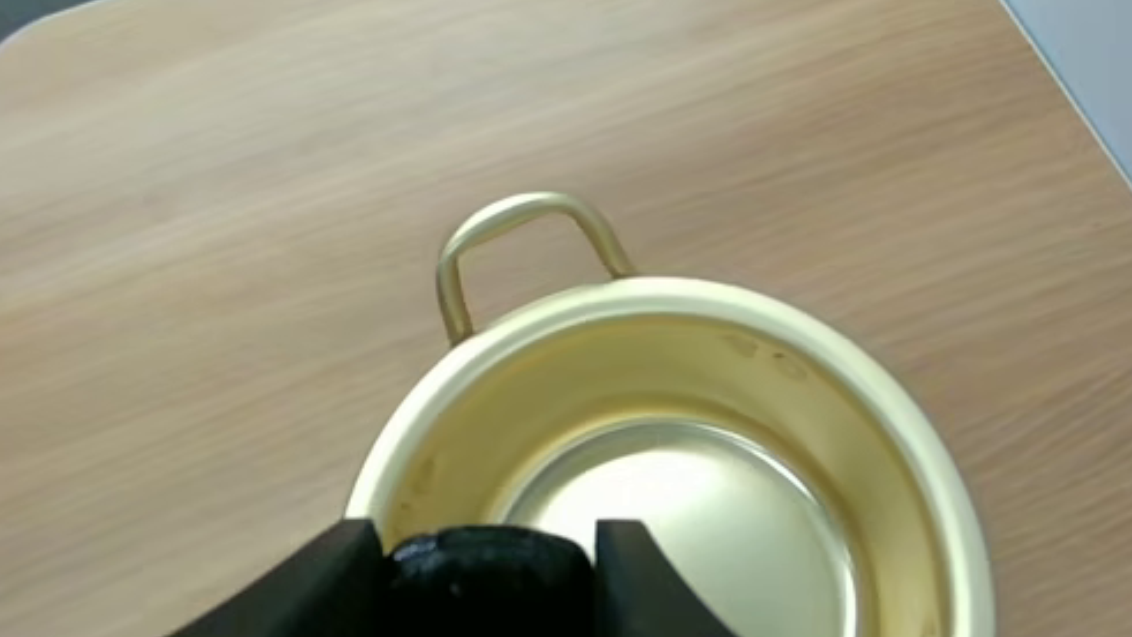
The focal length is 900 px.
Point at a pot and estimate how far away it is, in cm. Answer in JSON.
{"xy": [695, 407], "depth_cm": 29.8}
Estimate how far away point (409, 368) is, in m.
0.33
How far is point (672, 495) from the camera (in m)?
0.29
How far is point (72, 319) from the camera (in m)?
0.36
